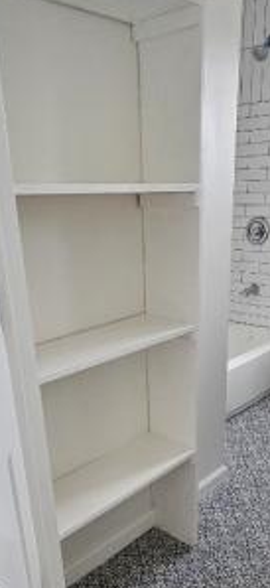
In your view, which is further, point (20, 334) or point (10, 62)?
point (10, 62)

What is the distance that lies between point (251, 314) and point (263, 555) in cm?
223

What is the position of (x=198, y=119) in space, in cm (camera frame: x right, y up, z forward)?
(18, 46, 152)

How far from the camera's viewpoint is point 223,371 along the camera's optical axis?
80.1 inches

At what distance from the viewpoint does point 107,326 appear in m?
1.62

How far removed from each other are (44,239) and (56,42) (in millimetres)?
473

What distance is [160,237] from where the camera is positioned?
5.44 ft

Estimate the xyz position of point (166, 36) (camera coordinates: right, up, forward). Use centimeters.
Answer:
(9, 68, 157)

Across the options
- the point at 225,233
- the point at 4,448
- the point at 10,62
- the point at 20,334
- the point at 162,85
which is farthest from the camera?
the point at 225,233

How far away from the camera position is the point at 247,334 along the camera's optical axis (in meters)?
3.65

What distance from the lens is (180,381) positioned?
1.68m

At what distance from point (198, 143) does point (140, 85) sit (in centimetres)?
27

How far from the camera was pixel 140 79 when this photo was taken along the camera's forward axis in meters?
1.65

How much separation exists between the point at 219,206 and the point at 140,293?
43cm

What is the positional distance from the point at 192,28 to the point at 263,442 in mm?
1871

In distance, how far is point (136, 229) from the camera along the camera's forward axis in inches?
67.0

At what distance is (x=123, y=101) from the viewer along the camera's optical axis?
5.34 feet

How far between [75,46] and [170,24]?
10.6 inches

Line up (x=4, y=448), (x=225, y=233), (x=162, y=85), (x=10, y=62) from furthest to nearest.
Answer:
(x=225, y=233) → (x=162, y=85) → (x=10, y=62) → (x=4, y=448)

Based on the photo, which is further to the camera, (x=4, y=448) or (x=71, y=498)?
(x=71, y=498)

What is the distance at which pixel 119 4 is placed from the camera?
1.49m

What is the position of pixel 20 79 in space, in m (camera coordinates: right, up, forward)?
(-0.27, 0.49, 1.35)

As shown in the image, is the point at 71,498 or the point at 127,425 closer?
the point at 71,498
